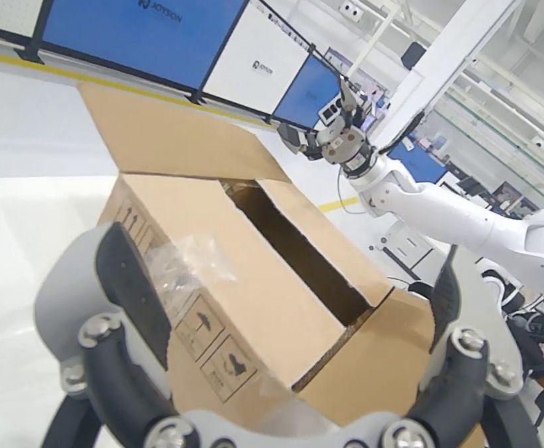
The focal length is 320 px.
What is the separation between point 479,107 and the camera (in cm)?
624.0

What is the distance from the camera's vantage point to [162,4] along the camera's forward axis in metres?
2.404

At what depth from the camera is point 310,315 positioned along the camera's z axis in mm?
284

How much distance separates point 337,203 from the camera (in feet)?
12.061

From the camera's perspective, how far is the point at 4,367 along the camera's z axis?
26.4 centimetres

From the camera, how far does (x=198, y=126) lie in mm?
434

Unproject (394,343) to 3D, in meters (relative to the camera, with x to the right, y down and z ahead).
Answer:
(0.121, 0.118, 0.305)

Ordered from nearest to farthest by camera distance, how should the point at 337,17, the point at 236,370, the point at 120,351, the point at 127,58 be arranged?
1. the point at 120,351
2. the point at 236,370
3. the point at 127,58
4. the point at 337,17

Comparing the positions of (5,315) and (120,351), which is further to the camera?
(5,315)

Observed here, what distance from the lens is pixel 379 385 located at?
24.5cm

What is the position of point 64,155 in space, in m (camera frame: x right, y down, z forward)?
(-0.987, -0.326, 1.537)

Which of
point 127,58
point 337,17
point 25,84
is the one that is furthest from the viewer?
point 337,17

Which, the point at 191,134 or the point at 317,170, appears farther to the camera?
the point at 317,170

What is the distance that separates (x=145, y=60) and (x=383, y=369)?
3.023m

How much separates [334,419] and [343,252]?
263 mm

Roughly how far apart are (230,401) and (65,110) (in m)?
2.094

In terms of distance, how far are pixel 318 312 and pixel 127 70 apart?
2915 mm

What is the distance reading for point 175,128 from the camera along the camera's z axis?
38.9 centimetres

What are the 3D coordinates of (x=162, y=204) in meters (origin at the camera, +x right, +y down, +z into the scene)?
(-0.095, -0.017, 0.283)

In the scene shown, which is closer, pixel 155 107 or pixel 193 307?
pixel 193 307

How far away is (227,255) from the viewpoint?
0.281 m

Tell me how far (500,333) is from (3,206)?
484mm

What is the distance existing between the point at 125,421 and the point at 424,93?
6.818m
